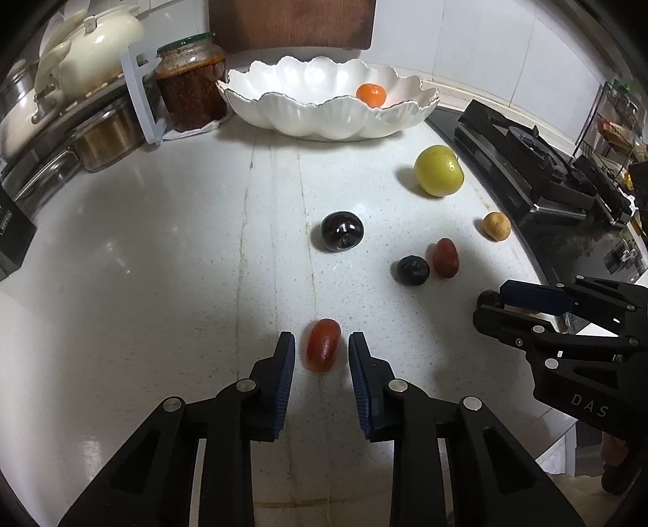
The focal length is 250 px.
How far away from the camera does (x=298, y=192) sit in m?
0.21

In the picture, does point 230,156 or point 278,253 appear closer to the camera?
point 278,253

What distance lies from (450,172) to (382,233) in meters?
0.09

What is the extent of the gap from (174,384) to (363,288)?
0.13m

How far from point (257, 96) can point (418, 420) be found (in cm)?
39.6

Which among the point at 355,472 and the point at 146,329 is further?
the point at 146,329

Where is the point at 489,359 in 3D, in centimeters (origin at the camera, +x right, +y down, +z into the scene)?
(11.4, 5.6, 13.3)

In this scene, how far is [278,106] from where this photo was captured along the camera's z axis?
0.600ft

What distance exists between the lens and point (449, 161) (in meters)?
0.18

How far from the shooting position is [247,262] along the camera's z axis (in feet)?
0.55

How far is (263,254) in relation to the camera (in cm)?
17.1

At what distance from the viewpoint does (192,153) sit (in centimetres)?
24.9

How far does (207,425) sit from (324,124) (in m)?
0.24

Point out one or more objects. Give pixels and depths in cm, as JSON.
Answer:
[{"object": "reddish oval fruit", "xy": [446, 258], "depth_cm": 15.8}, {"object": "tan round fruit", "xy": [496, 226], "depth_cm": 17.4}, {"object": "glossy dark plum", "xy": [341, 232], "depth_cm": 15.7}, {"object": "blue-black berry", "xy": [412, 270], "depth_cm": 15.4}, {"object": "small red oval fruit", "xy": [323, 350], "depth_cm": 12.5}, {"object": "mandarin", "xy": [371, 94], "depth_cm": 28.4}]

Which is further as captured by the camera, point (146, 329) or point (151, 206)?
point (151, 206)

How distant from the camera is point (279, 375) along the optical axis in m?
0.09

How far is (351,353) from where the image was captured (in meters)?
0.11

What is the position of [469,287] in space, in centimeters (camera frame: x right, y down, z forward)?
(11.0, 0.9, 16.1)
